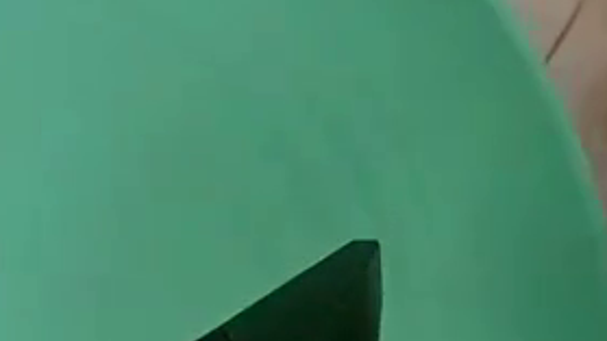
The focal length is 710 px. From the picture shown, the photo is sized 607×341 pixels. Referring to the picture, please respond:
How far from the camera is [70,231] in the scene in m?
0.15

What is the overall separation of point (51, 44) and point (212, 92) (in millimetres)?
31

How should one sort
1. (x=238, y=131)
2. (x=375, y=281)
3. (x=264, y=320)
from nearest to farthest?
(x=264, y=320)
(x=375, y=281)
(x=238, y=131)

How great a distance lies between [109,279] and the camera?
0.16 metres

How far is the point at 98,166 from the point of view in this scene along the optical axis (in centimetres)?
15.4

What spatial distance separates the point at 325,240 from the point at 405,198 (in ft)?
0.06

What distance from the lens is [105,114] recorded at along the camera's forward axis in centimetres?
15.2

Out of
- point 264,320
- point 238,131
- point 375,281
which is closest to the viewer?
point 264,320

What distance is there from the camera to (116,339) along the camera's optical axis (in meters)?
0.16

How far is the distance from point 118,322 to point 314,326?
8.9 centimetres

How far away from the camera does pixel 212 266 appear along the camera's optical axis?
15.5 cm

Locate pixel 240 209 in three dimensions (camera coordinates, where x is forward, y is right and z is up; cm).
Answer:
(15.4, -1.2, -0.8)

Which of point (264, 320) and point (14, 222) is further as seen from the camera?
point (14, 222)

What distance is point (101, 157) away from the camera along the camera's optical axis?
15.3cm

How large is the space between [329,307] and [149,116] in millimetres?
82

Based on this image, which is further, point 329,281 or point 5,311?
point 5,311

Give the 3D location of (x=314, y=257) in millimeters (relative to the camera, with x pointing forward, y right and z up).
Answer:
(153, 3, -18)

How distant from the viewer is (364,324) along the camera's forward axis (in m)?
0.10

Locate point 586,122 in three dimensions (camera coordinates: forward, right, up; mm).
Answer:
(157, 66, 11)

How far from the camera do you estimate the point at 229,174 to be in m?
0.15

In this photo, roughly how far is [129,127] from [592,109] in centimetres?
10.2

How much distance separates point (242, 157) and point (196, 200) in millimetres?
13
